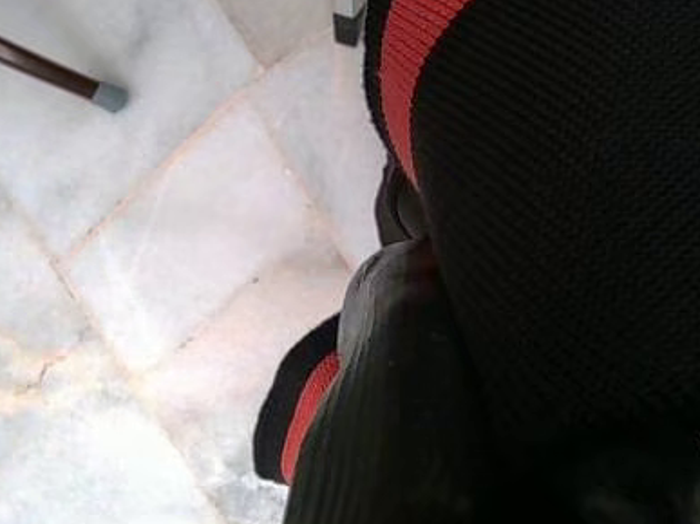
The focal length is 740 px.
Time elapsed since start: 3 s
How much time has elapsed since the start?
3 seconds.
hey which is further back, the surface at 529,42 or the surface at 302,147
Of the two, the surface at 529,42 and the surface at 302,147, the farther is the surface at 302,147.
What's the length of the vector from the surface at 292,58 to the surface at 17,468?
The surface at 292,58 and the surface at 17,468 are 494 millimetres apart.
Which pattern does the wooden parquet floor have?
The floor is tiled, not wooden parquet.
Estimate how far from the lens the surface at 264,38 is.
The depth at the surface at 264,38 is 681 millimetres.
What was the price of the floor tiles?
The photo cannot show that.
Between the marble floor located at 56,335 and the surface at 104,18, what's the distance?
Measured point to point, the marble floor located at 56,335 and the surface at 104,18 are 312 millimetres apart.
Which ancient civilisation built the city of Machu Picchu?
Machu Picchu was built by the Inca civilisation.
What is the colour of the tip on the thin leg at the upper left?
Grey.
